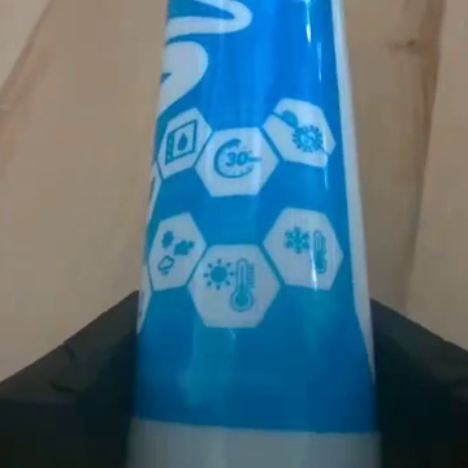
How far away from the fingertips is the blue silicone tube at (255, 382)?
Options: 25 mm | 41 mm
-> 41 mm
